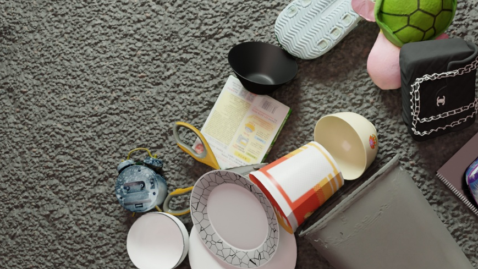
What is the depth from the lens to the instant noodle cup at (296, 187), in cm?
85.9
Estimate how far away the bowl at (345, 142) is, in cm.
86.7
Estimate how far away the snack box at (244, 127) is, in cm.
93.3
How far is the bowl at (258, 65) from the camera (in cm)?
90.1
